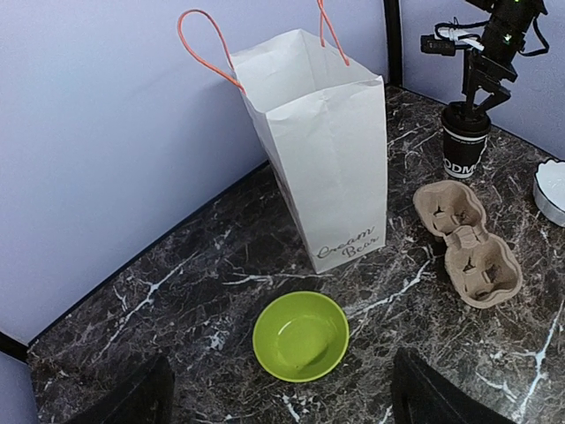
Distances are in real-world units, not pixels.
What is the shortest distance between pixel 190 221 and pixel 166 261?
93 mm

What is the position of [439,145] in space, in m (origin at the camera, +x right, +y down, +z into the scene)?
(0.333, -0.138, 0.543)

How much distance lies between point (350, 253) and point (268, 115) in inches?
9.85

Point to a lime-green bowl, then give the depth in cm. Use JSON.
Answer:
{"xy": [300, 336], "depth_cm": 36.5}

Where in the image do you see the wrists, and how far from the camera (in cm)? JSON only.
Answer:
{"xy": [500, 40], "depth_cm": 28.1}

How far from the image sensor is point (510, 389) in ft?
0.809

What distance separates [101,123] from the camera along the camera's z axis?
15.96 inches

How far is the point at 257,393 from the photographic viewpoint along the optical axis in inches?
13.33

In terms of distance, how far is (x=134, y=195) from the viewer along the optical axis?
1.660 feet

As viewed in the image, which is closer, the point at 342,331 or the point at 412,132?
the point at 342,331

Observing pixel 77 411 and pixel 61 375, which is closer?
pixel 77 411

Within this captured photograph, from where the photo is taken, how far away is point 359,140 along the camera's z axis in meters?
0.281

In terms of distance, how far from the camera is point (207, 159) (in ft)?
1.858

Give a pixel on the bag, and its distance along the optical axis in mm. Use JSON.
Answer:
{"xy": [328, 150], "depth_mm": 282}

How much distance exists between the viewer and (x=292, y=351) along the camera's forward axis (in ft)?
1.164

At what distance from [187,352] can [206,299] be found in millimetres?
89

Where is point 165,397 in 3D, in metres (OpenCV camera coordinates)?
(-0.037, 0.063, 0.085)

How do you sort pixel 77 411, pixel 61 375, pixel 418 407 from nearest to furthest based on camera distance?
pixel 418 407 < pixel 77 411 < pixel 61 375

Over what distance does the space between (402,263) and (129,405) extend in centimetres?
41.2

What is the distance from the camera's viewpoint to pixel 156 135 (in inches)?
18.78
